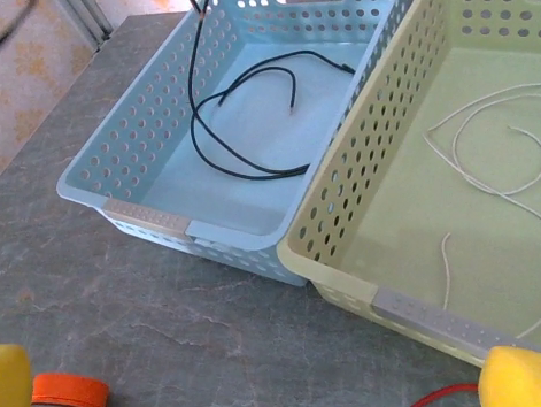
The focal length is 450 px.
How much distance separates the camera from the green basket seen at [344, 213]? 0.314 meters
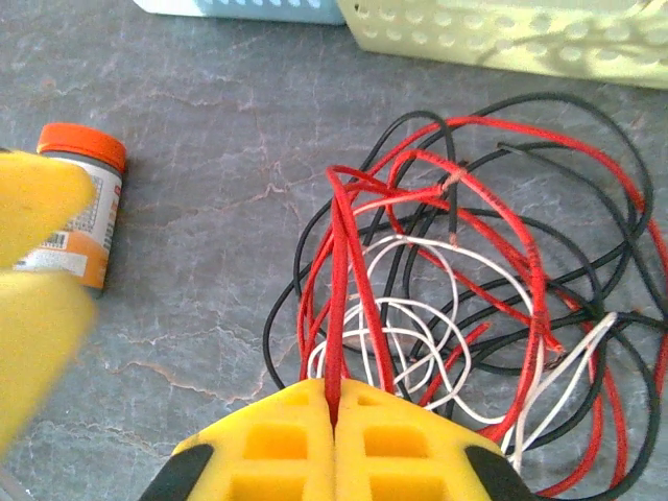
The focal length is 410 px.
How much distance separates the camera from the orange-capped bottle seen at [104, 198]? 0.269 meters
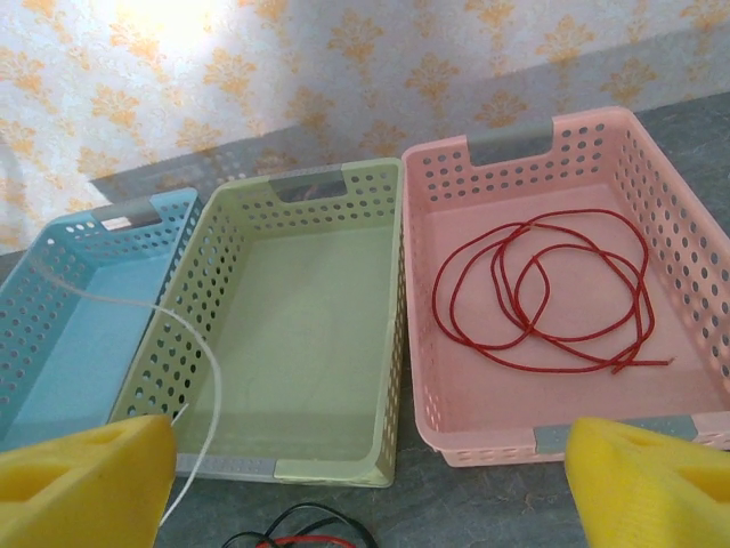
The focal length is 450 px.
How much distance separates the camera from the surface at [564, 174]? 0.448 meters
